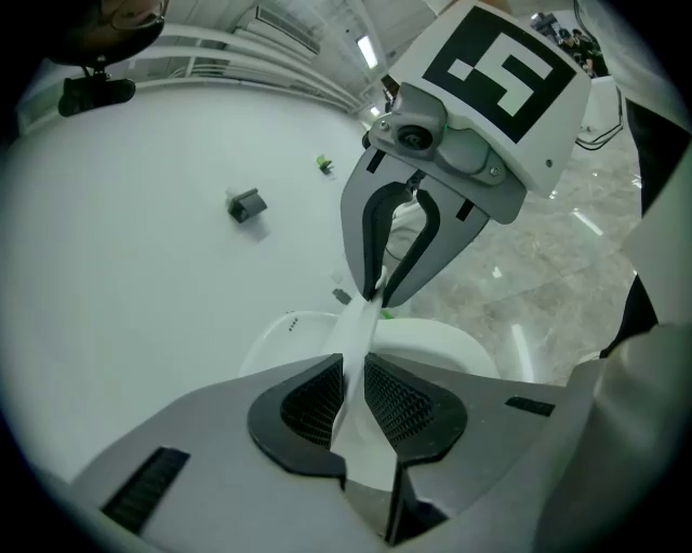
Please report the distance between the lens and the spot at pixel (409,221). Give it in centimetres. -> 108.5
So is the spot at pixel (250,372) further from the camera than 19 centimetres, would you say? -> yes
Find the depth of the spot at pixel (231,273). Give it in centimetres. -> 66.4
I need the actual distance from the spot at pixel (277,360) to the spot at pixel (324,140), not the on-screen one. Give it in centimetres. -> 249.8
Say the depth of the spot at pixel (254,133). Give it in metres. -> 0.976
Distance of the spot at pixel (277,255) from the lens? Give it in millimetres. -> 879
